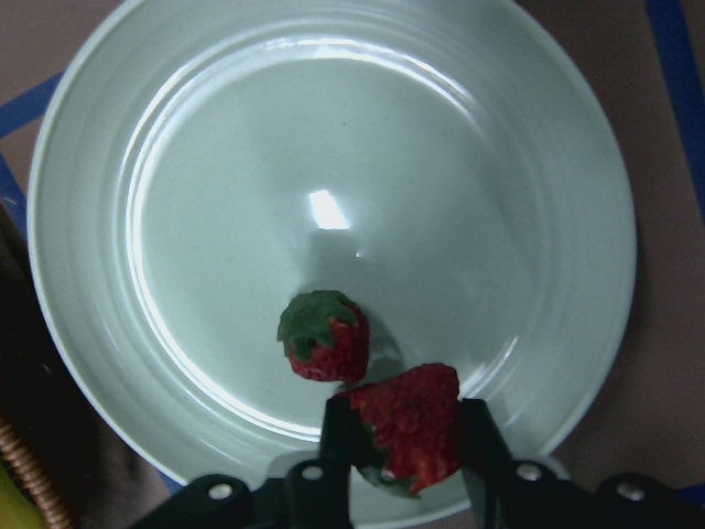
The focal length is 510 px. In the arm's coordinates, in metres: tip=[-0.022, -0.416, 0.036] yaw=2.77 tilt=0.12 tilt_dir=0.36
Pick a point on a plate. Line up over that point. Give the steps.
Plate: pixel (410, 157)
Going straight down, the gripper lands at: (397, 392)
Gap right in the image: about 0.006 m
Gap up in the image: about 0.090 m
Image right, in the arm's axes = (cos(yaw), sin(yaw)) = (cos(2.77), sin(2.77)) = (-0.932, 0.363)
Image up, in the arm's axes = (-sin(yaw), cos(yaw)) = (-0.363, -0.932)
Move = gap right * image right + gap up * image up = 0.006 * (-0.932, 0.363) + 0.090 * (-0.363, -0.932) = (-0.038, -0.082) m
New position = tip + move = (-0.022, -0.416) + (-0.038, -0.082) = (-0.060, -0.498) m
Distance to move = sqrt((-0.038)^2 + (-0.082)^2) = 0.090 m
Lined up before the move (within 0.02 m)? 0.090 >= 0.02, so no
